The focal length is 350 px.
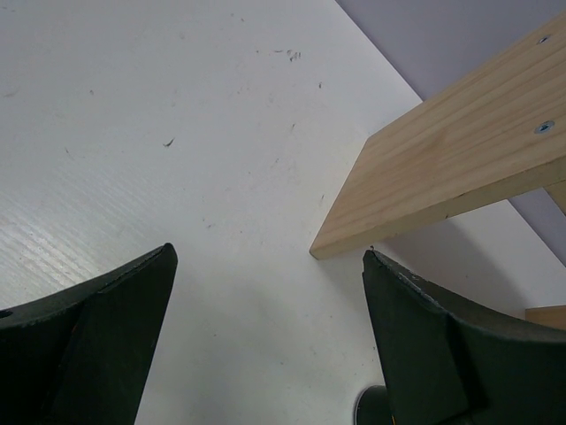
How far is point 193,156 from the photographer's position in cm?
30.6

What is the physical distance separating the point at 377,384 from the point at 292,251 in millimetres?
156

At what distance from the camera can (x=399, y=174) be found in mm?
301

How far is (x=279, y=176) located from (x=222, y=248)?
101mm

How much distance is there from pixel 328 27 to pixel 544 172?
1.289 ft

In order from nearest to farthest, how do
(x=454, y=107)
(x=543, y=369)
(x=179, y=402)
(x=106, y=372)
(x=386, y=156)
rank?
(x=543, y=369) < (x=106, y=372) < (x=179, y=402) < (x=454, y=107) < (x=386, y=156)

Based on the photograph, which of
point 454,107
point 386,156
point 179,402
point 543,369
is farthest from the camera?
point 386,156

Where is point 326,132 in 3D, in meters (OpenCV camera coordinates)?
(0.053, -0.098, 0.410)

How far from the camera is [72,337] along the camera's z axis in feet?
0.26

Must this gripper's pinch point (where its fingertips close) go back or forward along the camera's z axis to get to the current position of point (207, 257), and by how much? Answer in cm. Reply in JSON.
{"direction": "forward", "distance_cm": 13.5}

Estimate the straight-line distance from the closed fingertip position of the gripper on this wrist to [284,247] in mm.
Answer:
179

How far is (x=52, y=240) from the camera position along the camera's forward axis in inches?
9.04

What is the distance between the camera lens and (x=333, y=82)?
45.0 cm

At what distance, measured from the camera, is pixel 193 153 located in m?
0.31

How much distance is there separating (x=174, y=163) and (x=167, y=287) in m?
0.17

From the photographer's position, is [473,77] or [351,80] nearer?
[473,77]

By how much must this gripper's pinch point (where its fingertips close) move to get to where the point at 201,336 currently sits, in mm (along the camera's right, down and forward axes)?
(-55, 74, 113)

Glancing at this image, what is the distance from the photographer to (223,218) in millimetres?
303

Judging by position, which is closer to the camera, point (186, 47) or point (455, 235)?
point (186, 47)

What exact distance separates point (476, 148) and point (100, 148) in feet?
0.90

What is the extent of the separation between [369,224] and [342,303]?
0.10 meters

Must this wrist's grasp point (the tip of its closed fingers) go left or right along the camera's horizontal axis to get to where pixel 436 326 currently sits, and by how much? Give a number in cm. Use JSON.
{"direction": "right", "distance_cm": 4.2}

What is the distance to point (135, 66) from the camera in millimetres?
303

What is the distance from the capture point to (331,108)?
0.43 meters

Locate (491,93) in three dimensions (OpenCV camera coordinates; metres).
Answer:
(0.163, -0.095, 0.267)

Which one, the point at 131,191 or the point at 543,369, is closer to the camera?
the point at 543,369

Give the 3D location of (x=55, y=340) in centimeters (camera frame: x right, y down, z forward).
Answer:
(-4.8, 2.6, 7.2)
